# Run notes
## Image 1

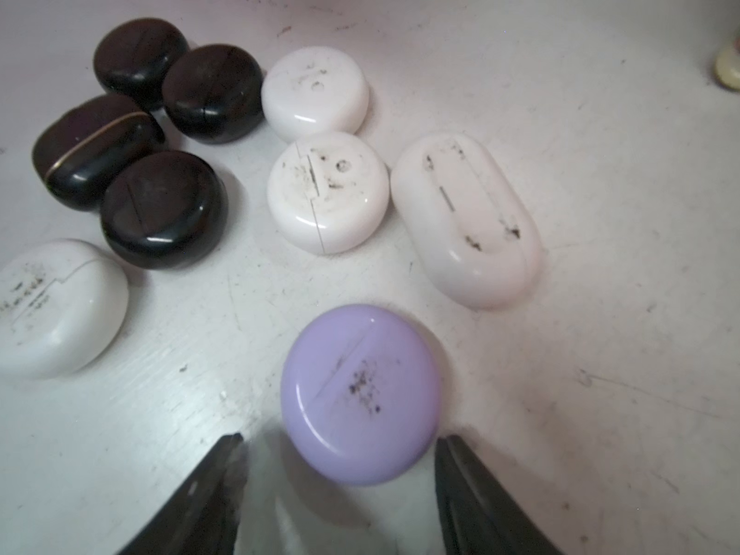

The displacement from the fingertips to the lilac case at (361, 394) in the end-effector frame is 0.4 centimeters right, 2.2 centimeters up and 0.1 centimeters forward.
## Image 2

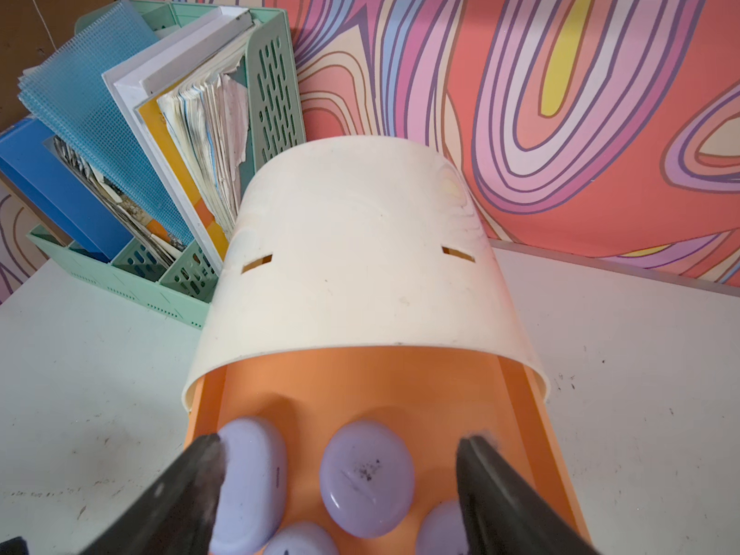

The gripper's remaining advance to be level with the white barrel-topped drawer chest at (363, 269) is 8.3 centimeters.
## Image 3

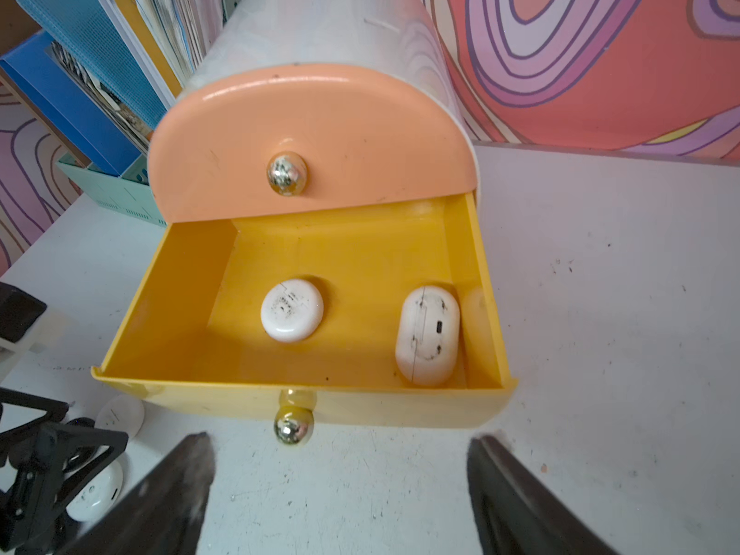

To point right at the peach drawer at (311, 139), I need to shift 2.0 centimeters left and 7.5 centimeters up.
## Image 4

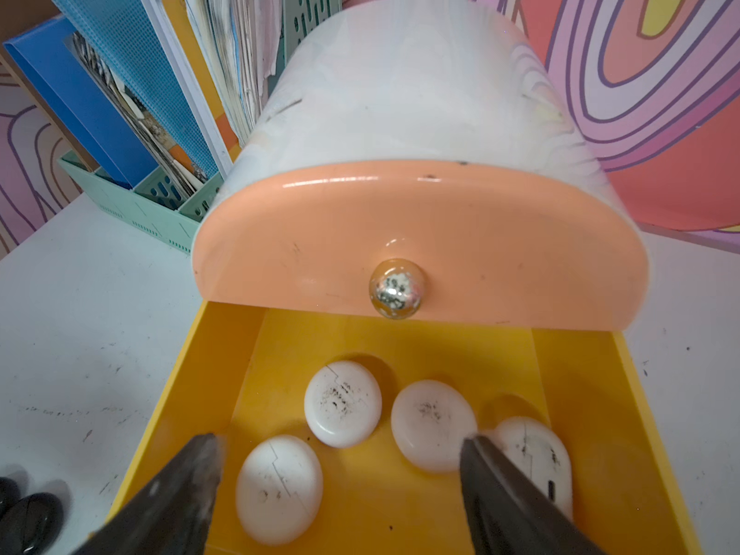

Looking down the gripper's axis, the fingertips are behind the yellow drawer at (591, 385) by 5.8 centimeters.
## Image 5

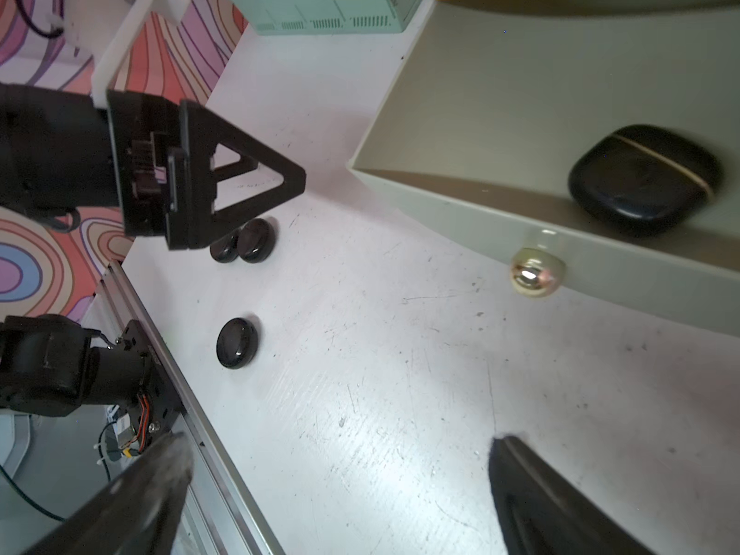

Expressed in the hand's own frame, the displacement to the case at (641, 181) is 14.6 centimeters right, 5.9 centimeters up and 9.6 centimeters forward.
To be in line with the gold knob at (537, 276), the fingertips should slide 8.9 centimeters right.
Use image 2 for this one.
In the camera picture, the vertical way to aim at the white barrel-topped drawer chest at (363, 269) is up.
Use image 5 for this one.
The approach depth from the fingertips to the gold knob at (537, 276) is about 6.9 centimeters.
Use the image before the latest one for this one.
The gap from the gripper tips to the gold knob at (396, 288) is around 5.8 centimeters.
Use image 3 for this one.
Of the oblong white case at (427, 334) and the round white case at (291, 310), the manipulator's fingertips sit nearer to the oblong white case.
